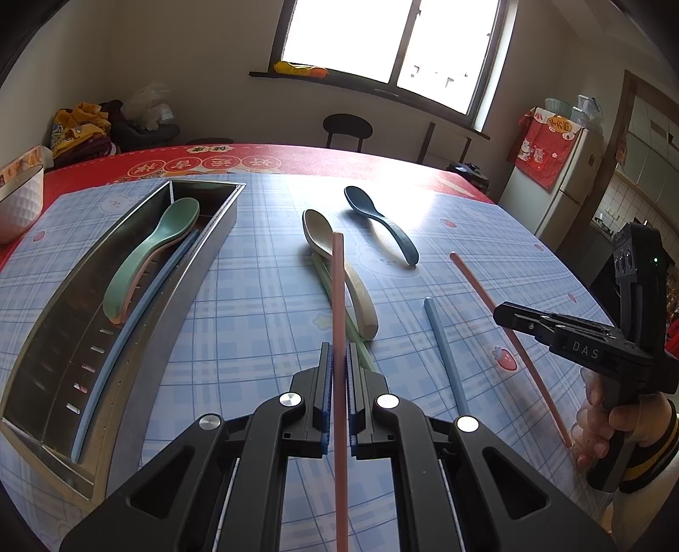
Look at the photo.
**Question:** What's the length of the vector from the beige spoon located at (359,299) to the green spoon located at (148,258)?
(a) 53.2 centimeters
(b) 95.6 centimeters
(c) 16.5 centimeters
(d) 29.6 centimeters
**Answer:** (c)

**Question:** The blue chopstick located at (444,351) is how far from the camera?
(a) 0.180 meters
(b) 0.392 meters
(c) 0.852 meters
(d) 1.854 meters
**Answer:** (a)

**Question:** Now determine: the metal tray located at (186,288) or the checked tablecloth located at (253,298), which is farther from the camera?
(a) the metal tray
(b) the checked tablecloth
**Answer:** (b)

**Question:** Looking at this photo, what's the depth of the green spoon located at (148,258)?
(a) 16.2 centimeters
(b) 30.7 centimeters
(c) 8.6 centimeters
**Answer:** (a)

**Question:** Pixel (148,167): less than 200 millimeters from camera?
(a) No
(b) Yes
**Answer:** (a)

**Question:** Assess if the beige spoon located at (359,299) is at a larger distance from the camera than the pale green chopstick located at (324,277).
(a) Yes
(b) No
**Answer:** (b)

